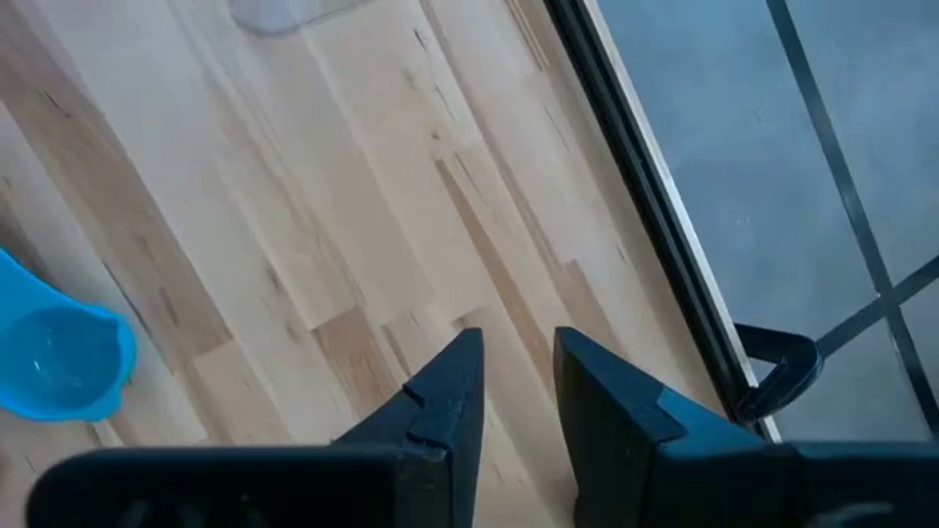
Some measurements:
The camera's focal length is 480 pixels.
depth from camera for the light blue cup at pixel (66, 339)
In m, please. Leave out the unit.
0.276
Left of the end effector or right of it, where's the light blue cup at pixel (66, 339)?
left
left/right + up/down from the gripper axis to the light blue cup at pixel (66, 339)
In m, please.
left 0.254, down 0.082
